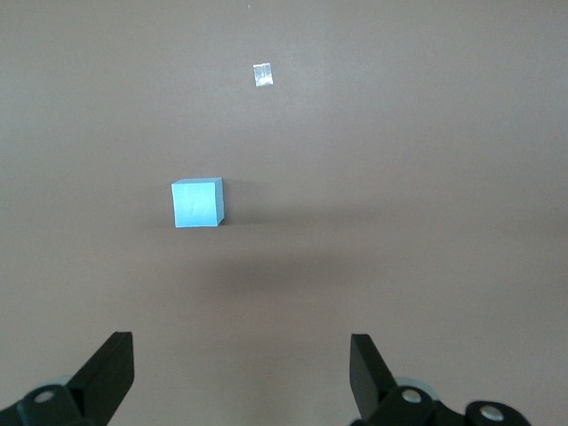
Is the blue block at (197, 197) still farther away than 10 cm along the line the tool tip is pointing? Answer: Yep.
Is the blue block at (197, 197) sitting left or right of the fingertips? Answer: Left.
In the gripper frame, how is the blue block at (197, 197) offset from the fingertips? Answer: Left 8.2 cm, then up 3.9 cm, then forward 33.2 cm.
